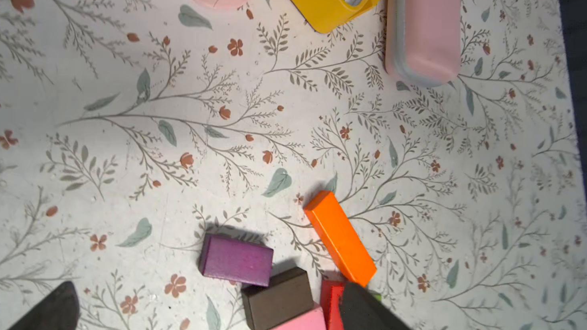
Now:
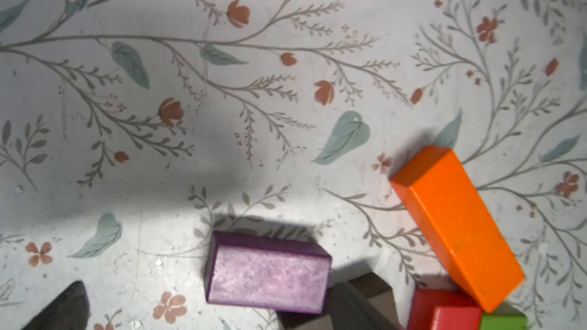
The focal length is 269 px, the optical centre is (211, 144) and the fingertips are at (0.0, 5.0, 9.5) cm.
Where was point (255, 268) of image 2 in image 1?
[230, 255]
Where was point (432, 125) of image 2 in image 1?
[323, 179]
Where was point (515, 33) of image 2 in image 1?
[358, 135]
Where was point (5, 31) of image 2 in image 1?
[103, 108]
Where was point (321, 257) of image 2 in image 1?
[267, 250]
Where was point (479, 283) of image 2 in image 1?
[355, 273]
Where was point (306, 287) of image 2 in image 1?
[259, 268]
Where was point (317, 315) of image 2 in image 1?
[266, 287]
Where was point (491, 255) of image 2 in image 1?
[357, 255]
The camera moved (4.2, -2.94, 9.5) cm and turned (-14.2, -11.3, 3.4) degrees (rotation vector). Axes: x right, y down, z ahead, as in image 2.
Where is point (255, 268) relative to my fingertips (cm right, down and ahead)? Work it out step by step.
Match in image 1: (230, 255)
Lens distortion: small
Without the rotation = (230, 255) rotated by (14.2, 11.3, -3.4) degrees = (286, 182)
Parallax in y = 182 - 268 = -86 px
Pixels from centre = 182 - 144 = 38 px
Depth = (focal length * move down - pixels from centre * move ahead) / parallax = (269 * (-2.94) - 38 * 9.5) / (-86) = (-790.86 - 361) / (-86) = -1151.86 / (-86) = 13.4 cm
Right of the camera ≈ 2.2 cm
Down from the camera ≈ 5.8 cm
From the fingertips = (right, down, depth) - fingertips = (2.2, 5.8, 13.4) - (0.0, 5.0, 9.5) = (2.2, 0.8, 3.9) cm
Between the fingers? no
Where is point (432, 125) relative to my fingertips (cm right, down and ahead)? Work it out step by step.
Match in image 1: (323, 179)
Lens distortion: small
Without the rotation = (323, 179) rotated by (14.2, 11.3, -3.4) degrees = (392, 103)
Parallax in x = 392 - 432 = -40 px
Pixels from centre = 392 - 211 = 181 px
Depth = (focal length * move right - pixels from centre * move ahead) / parallax = (269 * 4.2 - 181 * 9.5) / (-40) = (1129.8 - 1719.5) / (-40) = -589.7 / (-40) = 14.7 cm
Right of the camera = (x - centre x) * depth / focal length = (432 - 211) * 14.7 / 269 = 12.1 cm
Down from the camera = (y - centre y) * depth / focal length = (125 - 144) * 14.7 / 269 = -1.0 cm
From the fingertips = (right, down, depth) - fingertips = (12.1, -1.0, 14.7) - (0.0, 5.0, 9.5) = (12.1, -6.0, 5.2) cm
Between the fingers? no
